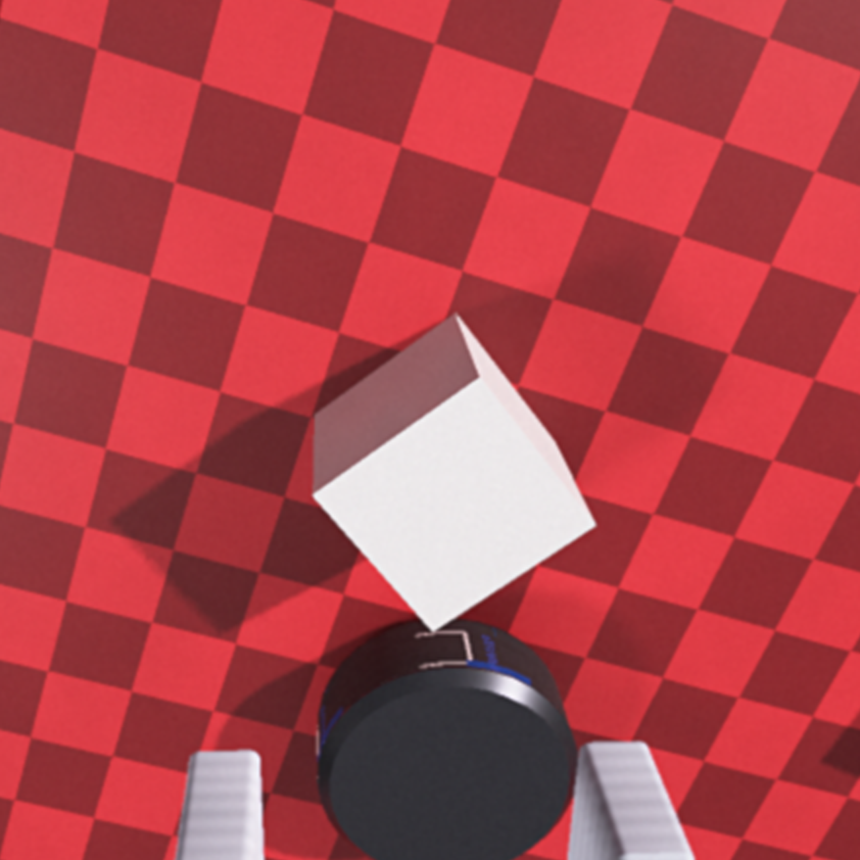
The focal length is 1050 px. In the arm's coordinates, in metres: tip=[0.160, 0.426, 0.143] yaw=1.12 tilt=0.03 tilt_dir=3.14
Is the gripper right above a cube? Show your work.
Cube: at (444, 474)
Spot straight below the gripper: (356, 264)
Offset right in the image ≈ 0.021 m
Offset up in the image ≈ -0.042 m
Image right, in the arm's axes = (cos(yaw), sin(yaw)) = (cos(1.12), sin(1.12)) = (0.436, 0.900)
Image up, in the arm's axes = (-sin(yaw), cos(yaw)) = (-0.900, 0.436)
Move = offset right * image right + offset up * image up = 0.021 * (0.436, 0.900) + (-0.042) * (-0.900, 0.436) = (0.047, 0.001) m
New position = tip + move = (0.160, 0.426) + (0.047, 0.001) = (0.207, 0.427) m
Distance to move = sqrt(0.047^2 + 0.001^2) = 0.047 m
Lined up (within 0.02 m)? 0.047 >= 0.02, so no
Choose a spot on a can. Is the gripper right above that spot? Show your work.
Can: at (444, 746)
Spot straight below the gripper: (356, 264)
Offset right in the image ≈ 0.028 m
Offset up in the image ≈ -0.147 m
Image right, in the arm's axes = (cos(yaw), sin(yaw)) = (cos(1.12), sin(1.12)) = (0.436, 0.900)
Image up, in the arm's axes = (-sin(yaw), cos(yaw)) = (-0.900, 0.436)
Move = offset right * image right + offset up * image up = 0.028 * (0.436, 0.900) + (-0.147) * (-0.900, 0.436) = (0.145, -0.039) m
New position = tip + move = (0.160, 0.426) + (0.145, -0.039) = (0.305, 0.387) m
Distance to move = sqrt(0.145^2 + (-0.039)^2) = 0.150 m
Lined up (within 0.02 m)? 0.150 >= 0.02, so no
